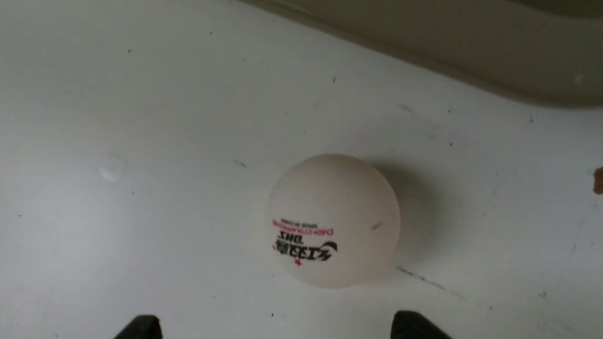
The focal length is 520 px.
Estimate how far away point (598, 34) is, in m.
0.165
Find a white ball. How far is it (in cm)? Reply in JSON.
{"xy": [334, 213], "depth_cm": 14.1}
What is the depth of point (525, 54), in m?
0.166
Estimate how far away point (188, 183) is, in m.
0.187
